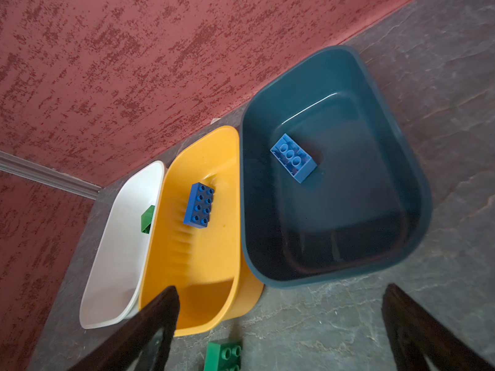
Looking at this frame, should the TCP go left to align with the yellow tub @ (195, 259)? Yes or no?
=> yes
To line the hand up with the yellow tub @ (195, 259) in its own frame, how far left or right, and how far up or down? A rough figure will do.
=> Move 12 centimeters left and 16 centimeters down.
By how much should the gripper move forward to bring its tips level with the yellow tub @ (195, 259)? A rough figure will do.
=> Something like 18 centimeters.
